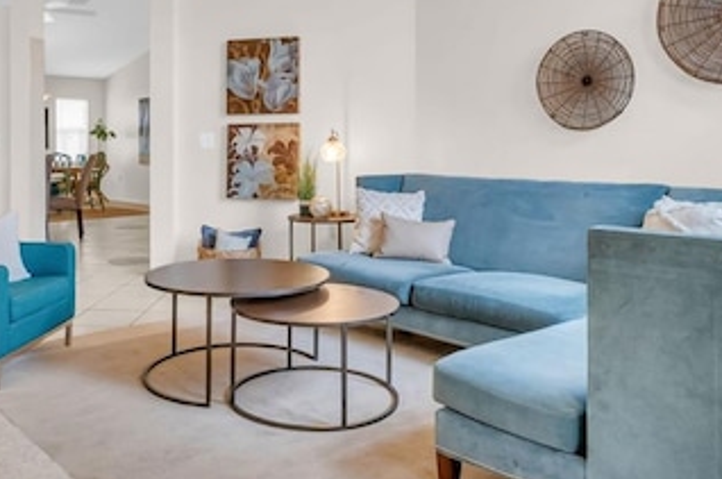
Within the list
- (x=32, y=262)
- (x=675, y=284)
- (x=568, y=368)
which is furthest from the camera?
(x=32, y=262)

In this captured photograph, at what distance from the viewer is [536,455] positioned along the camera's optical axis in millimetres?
2309

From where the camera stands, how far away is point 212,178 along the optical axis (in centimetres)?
621

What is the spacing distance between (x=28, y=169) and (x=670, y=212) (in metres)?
5.57

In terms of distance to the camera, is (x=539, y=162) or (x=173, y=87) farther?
(x=173, y=87)

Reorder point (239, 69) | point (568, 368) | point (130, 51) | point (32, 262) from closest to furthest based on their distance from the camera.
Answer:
point (568, 368) → point (32, 262) → point (239, 69) → point (130, 51)

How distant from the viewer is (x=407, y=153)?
5671 millimetres

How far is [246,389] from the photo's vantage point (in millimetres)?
3454

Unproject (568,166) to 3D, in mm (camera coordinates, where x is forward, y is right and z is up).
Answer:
(4865, 1353, 502)

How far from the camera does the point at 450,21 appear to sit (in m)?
5.32

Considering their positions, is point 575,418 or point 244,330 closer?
point 575,418

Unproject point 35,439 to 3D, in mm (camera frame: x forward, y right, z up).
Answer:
(2782, -1312, -797)

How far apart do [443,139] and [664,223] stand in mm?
2029

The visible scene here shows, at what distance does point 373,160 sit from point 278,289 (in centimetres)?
271

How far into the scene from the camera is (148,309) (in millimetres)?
5006

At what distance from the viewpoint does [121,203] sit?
13155 mm

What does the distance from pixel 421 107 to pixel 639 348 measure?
376 centimetres

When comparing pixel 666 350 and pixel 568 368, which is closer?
pixel 666 350

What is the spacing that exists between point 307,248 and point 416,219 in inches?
58.8

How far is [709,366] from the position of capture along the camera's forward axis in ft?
6.39

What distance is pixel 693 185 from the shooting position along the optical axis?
4379 mm

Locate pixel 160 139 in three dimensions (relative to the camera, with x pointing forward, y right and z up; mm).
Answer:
(6127, -1821, 903)

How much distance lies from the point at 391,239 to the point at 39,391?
2296mm
